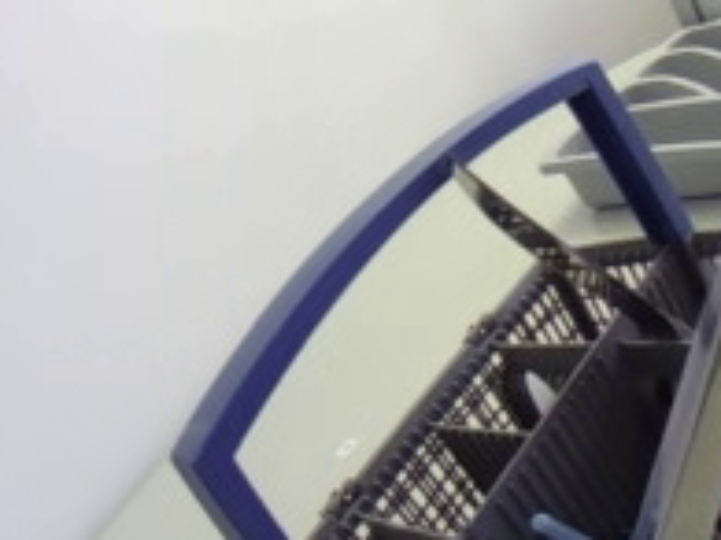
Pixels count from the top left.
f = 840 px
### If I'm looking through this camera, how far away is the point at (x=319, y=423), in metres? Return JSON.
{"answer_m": 0.665}

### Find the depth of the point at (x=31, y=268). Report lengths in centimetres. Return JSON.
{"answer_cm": 75.7}

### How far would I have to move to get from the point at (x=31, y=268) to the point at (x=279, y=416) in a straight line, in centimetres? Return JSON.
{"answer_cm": 27.8}

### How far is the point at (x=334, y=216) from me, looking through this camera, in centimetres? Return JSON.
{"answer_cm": 95.6}

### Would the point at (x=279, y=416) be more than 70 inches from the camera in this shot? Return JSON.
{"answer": false}

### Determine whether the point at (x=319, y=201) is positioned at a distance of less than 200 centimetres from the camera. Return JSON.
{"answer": true}

